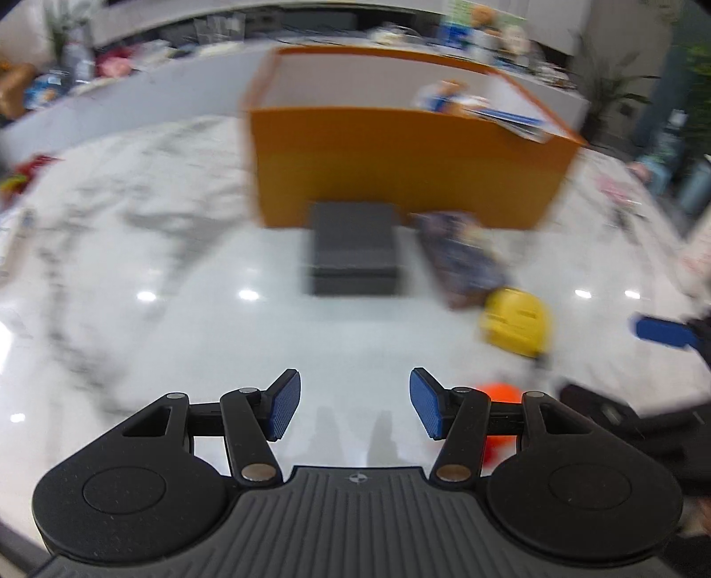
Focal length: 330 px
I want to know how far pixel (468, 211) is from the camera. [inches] 11.2 inches
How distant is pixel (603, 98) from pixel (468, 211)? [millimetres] 1809 millimetres
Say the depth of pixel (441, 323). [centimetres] 24.4 centimetres
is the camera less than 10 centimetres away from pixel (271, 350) no
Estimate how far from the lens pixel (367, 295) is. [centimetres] 24.8 centimetres
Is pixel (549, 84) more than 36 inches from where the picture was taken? yes
